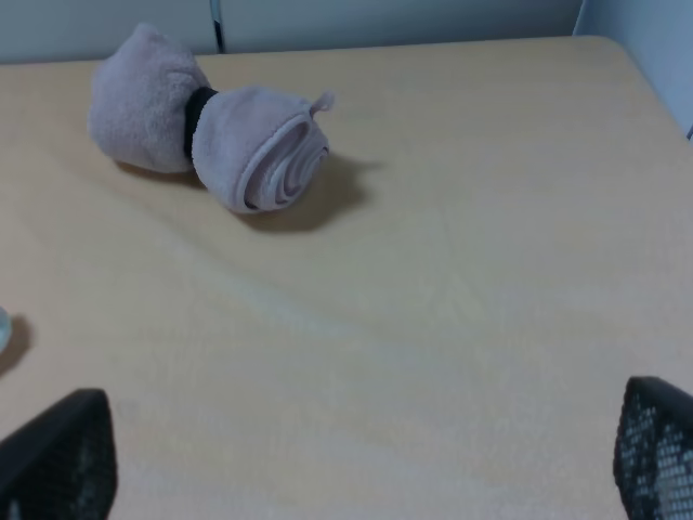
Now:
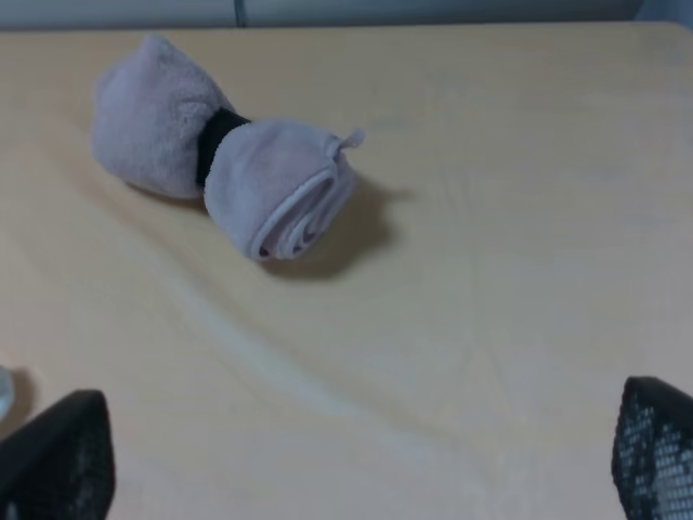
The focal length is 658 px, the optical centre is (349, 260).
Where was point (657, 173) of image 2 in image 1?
[598, 140]
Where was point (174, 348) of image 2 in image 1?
[166, 291]
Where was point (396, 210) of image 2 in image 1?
[368, 177]
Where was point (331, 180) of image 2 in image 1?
[307, 126]
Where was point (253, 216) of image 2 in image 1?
[237, 158]
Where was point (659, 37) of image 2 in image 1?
[586, 45]
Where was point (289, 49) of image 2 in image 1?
[264, 66]
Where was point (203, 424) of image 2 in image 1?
[195, 351]
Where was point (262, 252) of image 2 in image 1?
[247, 203]
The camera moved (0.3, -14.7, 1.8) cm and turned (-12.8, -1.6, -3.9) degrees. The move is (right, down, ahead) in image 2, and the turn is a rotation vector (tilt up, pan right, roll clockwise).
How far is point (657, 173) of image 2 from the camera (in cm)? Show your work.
In image 1: (598, 140)
Lens distortion: small
Without the rotation = (598, 140) rotated by (12.8, 1.6, 3.9) degrees = (650, -4)
Disparity in y = -4 - 173 = -177 px
Pixels from centre = -4 - 260 = -264 px
Depth = (focal length * move down - pixels from centre * move ahead) / disparity = (658 * (-14.7) - (-264) * 1.8) / (-177) = (-9672.6 - (-475.2)) / (-177) = -9197.4 / (-177) = 52.0 cm
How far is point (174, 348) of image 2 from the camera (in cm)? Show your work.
In image 1: (166, 291)
Lens distortion: small
Without the rotation = (166, 291) rotated by (12.8, 1.6, 3.9) degrees = (186, 131)
Disparity in y = 131 - 348 = -217 px
Pixels from centre = 131 - 260 = -129 px
Depth = (focal length * move down - pixels from centre * move ahead) / disparity = (658 * (-14.7) - (-129) * 1.8) / (-217) = (-9672.6 - (-232.2)) / (-217) = -9440.4 / (-217) = 43.5 cm
